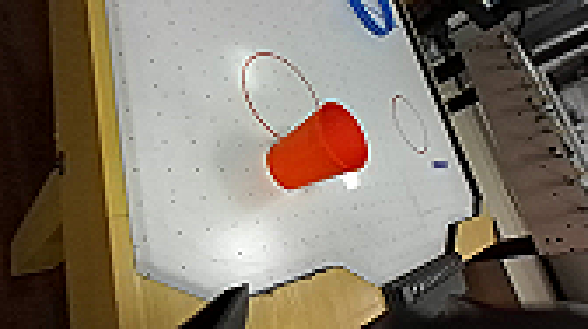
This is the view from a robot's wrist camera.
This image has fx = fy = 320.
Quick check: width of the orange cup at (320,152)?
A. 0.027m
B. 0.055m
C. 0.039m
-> B. 0.055m
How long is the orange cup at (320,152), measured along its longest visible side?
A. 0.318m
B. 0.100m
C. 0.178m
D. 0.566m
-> B. 0.100m
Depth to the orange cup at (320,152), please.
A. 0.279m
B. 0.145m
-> A. 0.279m
